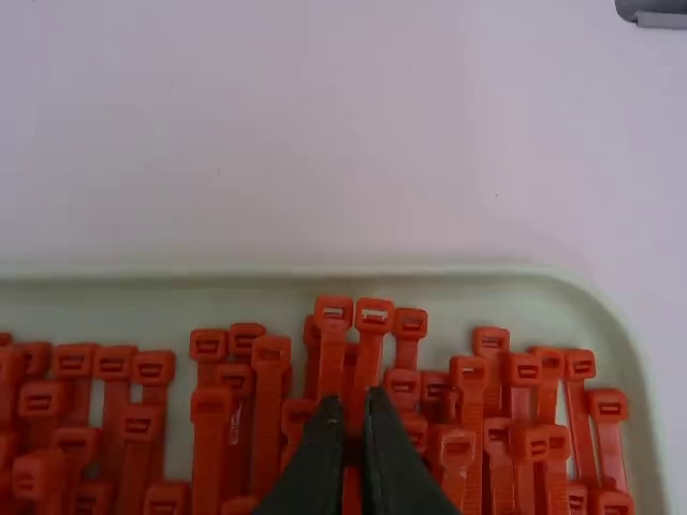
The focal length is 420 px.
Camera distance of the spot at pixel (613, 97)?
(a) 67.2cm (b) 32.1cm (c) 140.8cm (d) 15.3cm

(d) 15.3cm

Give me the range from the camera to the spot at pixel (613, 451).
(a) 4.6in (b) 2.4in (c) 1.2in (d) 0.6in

(a) 4.6in

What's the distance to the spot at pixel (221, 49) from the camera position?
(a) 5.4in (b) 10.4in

(a) 5.4in

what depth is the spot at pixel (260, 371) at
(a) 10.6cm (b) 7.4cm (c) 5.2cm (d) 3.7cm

(a) 10.6cm

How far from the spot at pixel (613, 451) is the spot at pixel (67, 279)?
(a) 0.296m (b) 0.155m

(b) 0.155m

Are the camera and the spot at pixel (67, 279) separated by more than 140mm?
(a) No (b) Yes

(a) No

